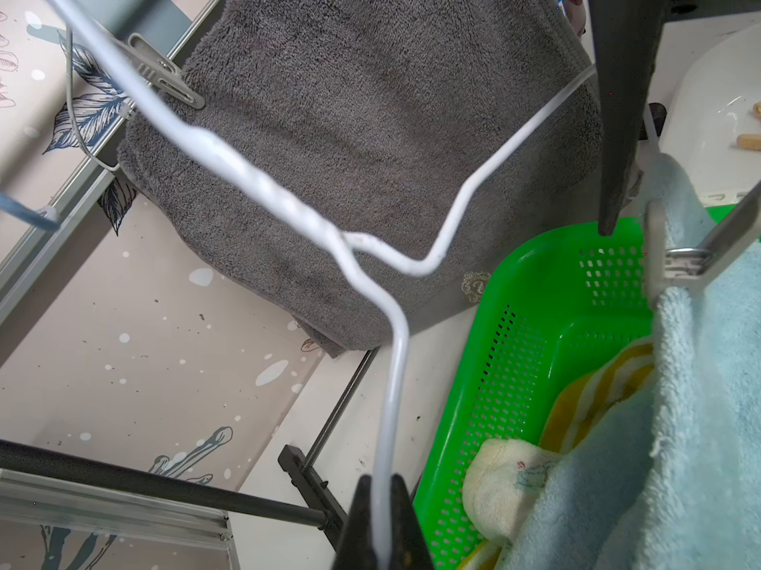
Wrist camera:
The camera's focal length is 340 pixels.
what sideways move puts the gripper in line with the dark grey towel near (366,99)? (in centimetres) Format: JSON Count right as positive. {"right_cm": -1.1}
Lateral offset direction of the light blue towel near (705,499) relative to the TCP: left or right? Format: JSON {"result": "right"}
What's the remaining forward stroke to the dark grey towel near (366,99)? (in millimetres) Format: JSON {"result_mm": 279}
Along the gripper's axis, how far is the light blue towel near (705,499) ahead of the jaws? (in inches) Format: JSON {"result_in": 0.4}
